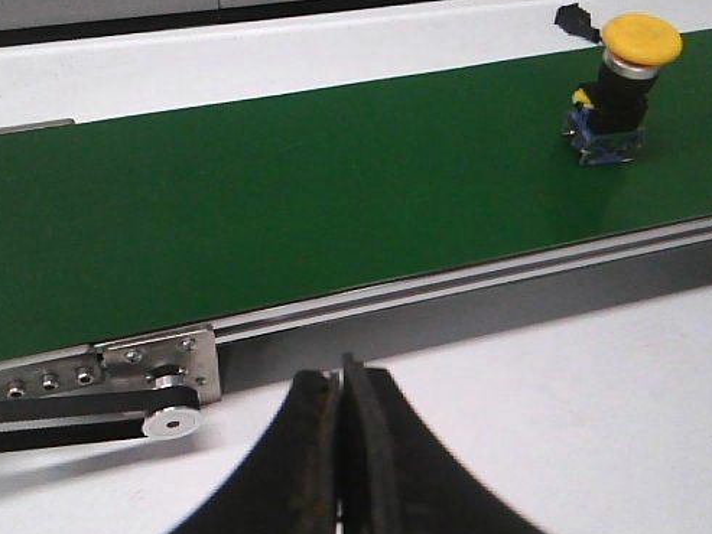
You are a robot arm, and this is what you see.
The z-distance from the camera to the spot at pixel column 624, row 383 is 40cm.
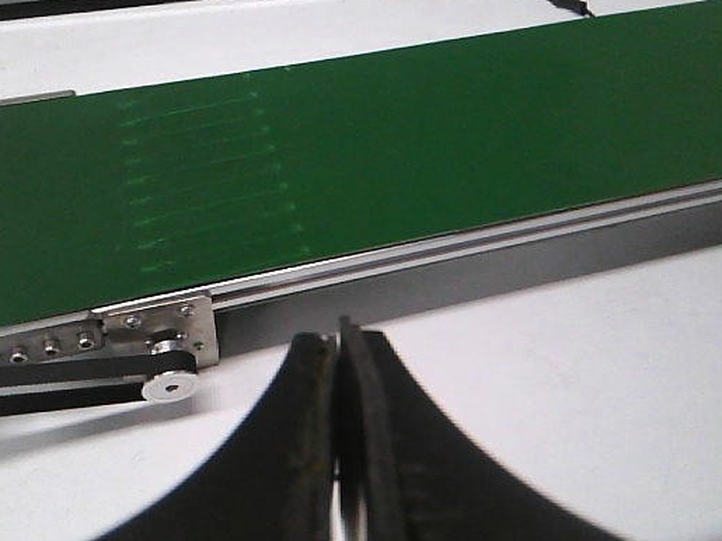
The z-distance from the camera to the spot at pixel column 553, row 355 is 40cm.
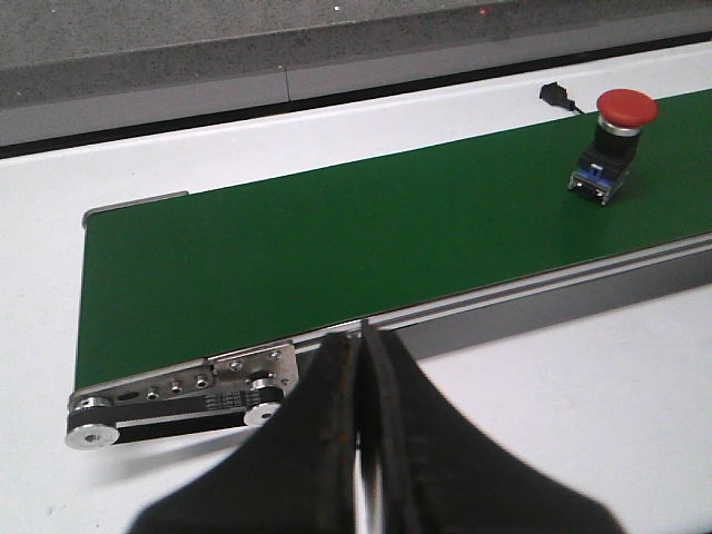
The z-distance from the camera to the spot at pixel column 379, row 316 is 36cm.
